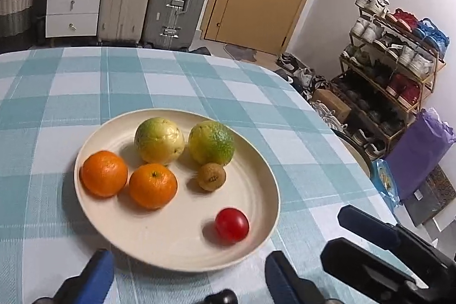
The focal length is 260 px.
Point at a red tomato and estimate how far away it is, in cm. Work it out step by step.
Position in the image: (231, 225)
Edge pixels: (223, 209), (239, 240)
Size in the image = sqrt((239 - 223)^2 + (240 - 209)^2) = 35 px
Actual size ≈ 3.1 cm
Depth = focal length * actual size / size in the image = 260 * 3.1 / 35 = 23.0 cm
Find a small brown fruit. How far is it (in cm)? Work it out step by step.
Position in the image: (212, 176)
Edge pixels: (196, 184), (225, 170)
Size in the image = sqrt((225 - 196)^2 + (184 - 170)^2) = 32 px
Actual size ≈ 3.1 cm
Depth = focal length * actual size / size in the image = 260 * 3.1 / 32 = 25.2 cm
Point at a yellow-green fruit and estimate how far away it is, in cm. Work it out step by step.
Position in the image: (160, 140)
Edge pixels: (134, 138), (185, 144)
Size in the image = sqrt((185 - 134)^2 + (144 - 138)^2) = 51 px
Actual size ≈ 4.9 cm
Depth = focal length * actual size / size in the image = 260 * 4.9 / 51 = 25.0 cm
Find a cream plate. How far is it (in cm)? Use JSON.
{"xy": [250, 169], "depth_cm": 28.6}
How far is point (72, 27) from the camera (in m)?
1.269
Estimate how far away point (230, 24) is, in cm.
196.9
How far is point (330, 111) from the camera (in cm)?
140.1
